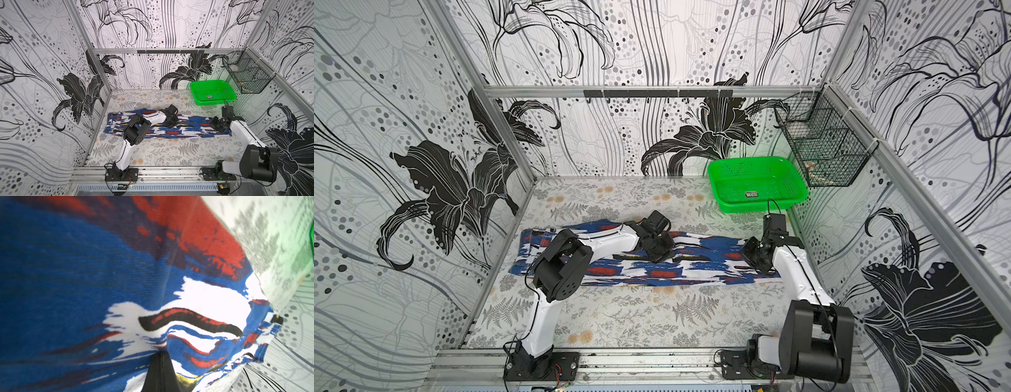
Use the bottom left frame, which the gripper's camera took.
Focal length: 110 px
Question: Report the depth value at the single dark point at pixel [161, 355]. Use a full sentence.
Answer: The camera sees the single dark point at pixel [161, 355] at a depth of 88 mm.

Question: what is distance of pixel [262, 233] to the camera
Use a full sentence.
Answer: The estimated depth of pixel [262, 233] from the camera is 103 mm.

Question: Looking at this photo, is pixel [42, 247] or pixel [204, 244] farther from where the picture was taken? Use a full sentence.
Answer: Between pixel [42, 247] and pixel [204, 244], the object deeper in the scene is pixel [204, 244].

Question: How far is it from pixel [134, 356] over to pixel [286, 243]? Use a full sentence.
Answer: As the crow flies, pixel [134, 356] to pixel [286, 243] is 224 mm.

